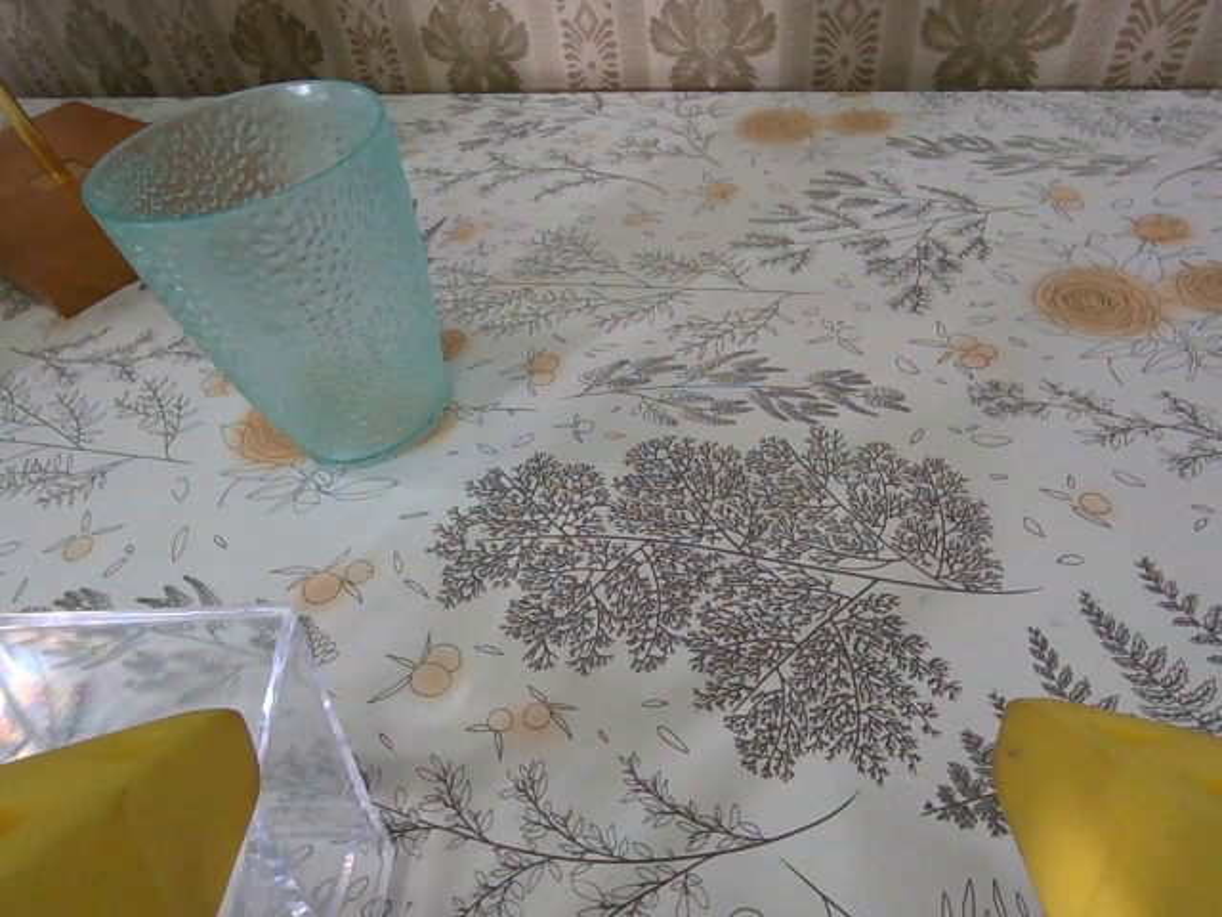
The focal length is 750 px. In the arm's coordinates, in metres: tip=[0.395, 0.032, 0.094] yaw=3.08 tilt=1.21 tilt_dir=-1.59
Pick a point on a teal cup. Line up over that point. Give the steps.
Teal cup: pixel (279, 268)
Spot straight below the gripper: (668, 907)
Gap right in the image: about -0.079 m
Gap up in the image: about 0.116 m
Image right, in the arm's axes = (cos(yaw), sin(yaw)) = (cos(3.08), sin(3.08)) = (-0.998, 0.062)
Image up, in the arm's axes = (-sin(yaw), cos(yaw)) = (-0.062, -0.998)
Move = gap right * image right + gap up * image up = -0.079 * (-0.998, 0.062) + 0.116 * (-0.062, -0.998) = (0.072, -0.121) m
Target = tip + move = (0.395, 0.032) + (0.072, -0.121) = (0.467, -0.089) m
Length of the move = sqrt(0.072^2 + (-0.121)^2) = 0.141 m
Lined up already (within 0.02 m)? 0.141 >= 0.02, so no
